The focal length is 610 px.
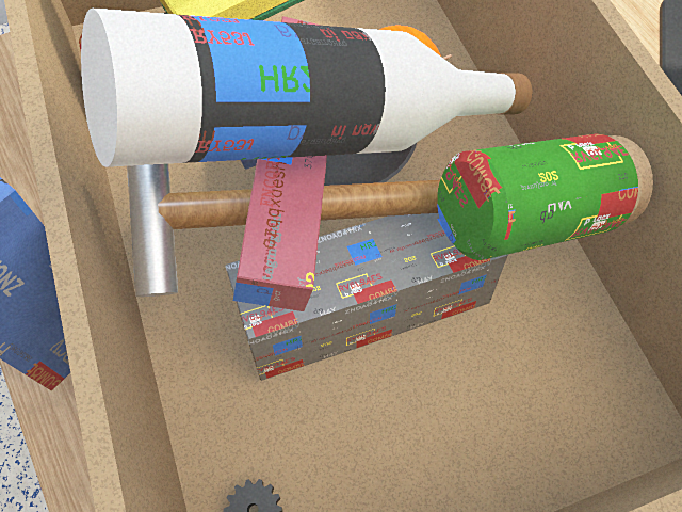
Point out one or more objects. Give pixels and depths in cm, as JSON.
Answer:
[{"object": "box", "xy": [369, 292], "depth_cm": 42.7}, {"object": "bottle", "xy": [268, 89], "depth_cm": 31.4}, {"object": "jar", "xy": [541, 193], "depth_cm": 37.6}]

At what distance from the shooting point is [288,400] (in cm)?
46.9

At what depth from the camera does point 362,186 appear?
43.7 cm

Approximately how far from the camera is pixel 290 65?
1.050 ft

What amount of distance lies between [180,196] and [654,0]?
0.588 m

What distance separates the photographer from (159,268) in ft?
1.291

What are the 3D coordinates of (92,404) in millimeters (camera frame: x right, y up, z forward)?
(-121, -72, 298)

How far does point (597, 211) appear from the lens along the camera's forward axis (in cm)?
40.1

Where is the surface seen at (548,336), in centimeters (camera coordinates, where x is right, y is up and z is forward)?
(17.0, -6.6, 50.2)

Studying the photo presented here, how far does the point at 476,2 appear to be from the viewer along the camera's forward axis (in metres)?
0.587

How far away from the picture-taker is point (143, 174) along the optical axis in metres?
0.399

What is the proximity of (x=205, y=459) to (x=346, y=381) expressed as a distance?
0.119 meters

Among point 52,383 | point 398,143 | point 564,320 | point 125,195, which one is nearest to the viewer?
point 398,143

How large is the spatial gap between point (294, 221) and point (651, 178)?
247 millimetres

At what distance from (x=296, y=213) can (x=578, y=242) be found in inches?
11.32

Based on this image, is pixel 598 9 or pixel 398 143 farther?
pixel 598 9

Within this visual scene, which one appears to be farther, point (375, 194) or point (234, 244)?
point (234, 244)

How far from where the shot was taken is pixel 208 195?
0.410 meters
